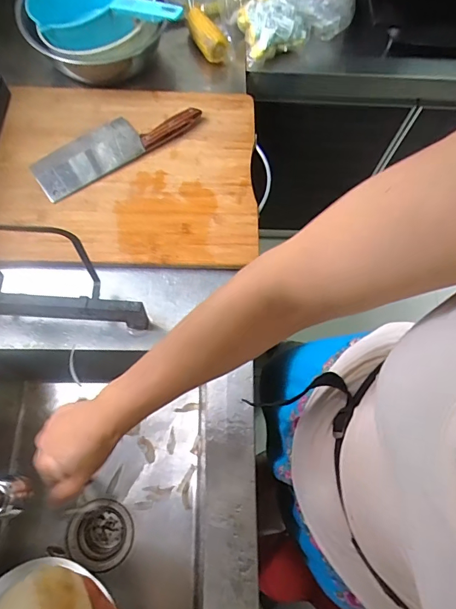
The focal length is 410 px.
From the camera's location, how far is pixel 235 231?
675mm

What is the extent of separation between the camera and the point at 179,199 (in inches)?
27.24

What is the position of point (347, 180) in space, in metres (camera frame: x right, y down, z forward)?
(0.354, -0.366, 1.225)

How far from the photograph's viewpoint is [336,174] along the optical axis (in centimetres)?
120.0

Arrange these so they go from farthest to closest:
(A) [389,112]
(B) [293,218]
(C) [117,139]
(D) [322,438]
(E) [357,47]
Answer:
(B) [293,218], (A) [389,112], (E) [357,47], (C) [117,139], (D) [322,438]

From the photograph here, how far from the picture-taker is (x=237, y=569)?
0.52 meters

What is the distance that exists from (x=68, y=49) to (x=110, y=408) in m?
0.68

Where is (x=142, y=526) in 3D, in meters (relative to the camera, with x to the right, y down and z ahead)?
(-0.152, 0.391, 0.718)

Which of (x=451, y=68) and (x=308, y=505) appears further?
(x=451, y=68)

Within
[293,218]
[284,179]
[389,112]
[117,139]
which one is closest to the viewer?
[117,139]

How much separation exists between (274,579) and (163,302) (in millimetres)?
1022

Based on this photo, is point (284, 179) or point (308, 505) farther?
point (284, 179)

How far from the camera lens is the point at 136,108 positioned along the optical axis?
0.77 m

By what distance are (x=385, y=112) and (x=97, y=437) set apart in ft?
3.23

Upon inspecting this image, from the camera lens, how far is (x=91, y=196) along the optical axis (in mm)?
688

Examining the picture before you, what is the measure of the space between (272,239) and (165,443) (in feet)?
3.47

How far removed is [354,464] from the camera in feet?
1.12

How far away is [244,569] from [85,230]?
54.0 cm

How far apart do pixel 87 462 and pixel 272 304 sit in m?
0.25

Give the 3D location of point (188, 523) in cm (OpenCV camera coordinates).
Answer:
(-7.0, 38.9, 72.4)

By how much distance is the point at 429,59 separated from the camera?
854 millimetres

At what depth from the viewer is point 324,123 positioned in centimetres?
103.2

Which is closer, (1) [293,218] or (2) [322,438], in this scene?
(2) [322,438]
